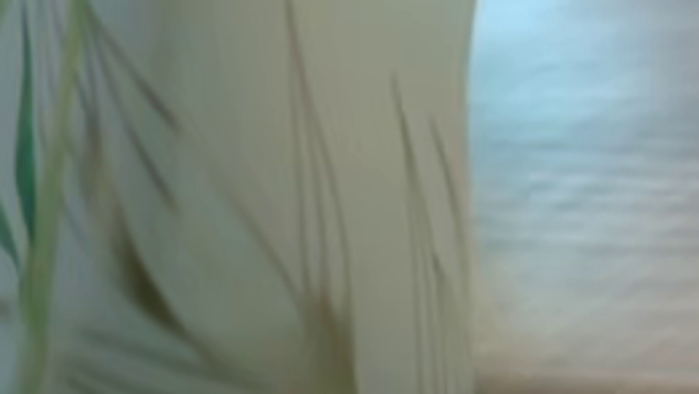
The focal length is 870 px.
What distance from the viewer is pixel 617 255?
0.196 m

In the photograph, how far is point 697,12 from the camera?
158mm

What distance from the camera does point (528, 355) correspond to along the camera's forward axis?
21.9 cm

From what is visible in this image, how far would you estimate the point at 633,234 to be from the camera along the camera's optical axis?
0.192 m

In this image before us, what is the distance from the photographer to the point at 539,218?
0.190 metres

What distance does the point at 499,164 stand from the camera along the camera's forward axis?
18.1 cm

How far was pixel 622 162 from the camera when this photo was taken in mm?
180

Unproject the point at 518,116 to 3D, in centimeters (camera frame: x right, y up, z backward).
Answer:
(3.1, 1.5, -17.3)

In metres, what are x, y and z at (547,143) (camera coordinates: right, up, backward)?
(0.037, 0.011, -0.177)

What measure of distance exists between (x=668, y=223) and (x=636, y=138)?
0.078 feet

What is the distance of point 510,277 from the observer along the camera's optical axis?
20.2 cm

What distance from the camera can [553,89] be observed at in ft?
0.555

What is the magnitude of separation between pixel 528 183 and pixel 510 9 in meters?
0.040

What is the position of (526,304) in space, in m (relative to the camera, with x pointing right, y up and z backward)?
(0.038, -0.024, -0.208)
